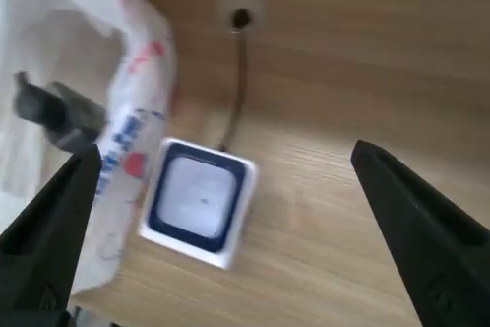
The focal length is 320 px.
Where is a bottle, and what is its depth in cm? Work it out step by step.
Location: (70, 116)
Opposite edges: (44, 127), (68, 86)
Apparent span = √((68 - 44)² + (127 - 86)²) = 48 px
Actual span ≈ 4.7 cm
Distance from the camera = focal length · actual span / apparent span = 320 · 4.7 / 48 = 31.3 cm
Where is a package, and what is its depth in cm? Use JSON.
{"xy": [88, 41], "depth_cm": 40.7}
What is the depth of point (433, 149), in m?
0.319
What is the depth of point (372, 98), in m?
0.340
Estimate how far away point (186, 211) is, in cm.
30.5
